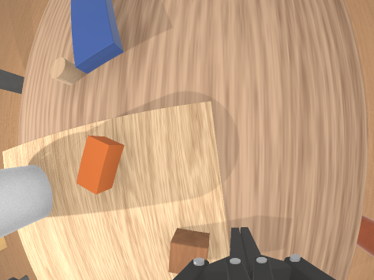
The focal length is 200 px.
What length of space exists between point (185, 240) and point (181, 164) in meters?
0.082

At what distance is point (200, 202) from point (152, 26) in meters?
0.228

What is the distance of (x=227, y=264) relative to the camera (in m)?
0.066

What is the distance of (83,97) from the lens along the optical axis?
0.787 feet

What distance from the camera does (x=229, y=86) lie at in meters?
0.212

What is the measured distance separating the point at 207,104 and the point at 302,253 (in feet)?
0.728

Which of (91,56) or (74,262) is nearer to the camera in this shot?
(91,56)

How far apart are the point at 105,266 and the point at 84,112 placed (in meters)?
0.215

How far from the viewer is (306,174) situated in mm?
195

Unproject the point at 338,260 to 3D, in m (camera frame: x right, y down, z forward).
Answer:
(0.208, 0.171, 0.180)

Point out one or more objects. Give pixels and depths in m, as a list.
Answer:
- block (187, 248): 0.173 m
- cylinder (65, 71): 0.212 m
- mug (19, 197): 0.181 m

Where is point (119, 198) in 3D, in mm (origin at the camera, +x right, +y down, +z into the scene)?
(-85, 70, 226)

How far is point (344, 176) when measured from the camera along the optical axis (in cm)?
18.6

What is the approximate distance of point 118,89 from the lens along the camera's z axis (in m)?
0.232

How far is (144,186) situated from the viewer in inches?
8.71

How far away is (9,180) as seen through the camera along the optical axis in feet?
0.581
